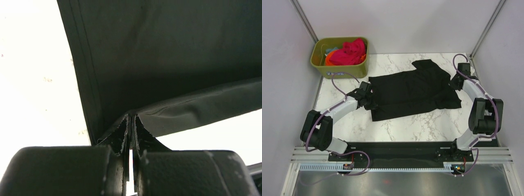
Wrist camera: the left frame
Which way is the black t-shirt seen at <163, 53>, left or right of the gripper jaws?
Easy: right.
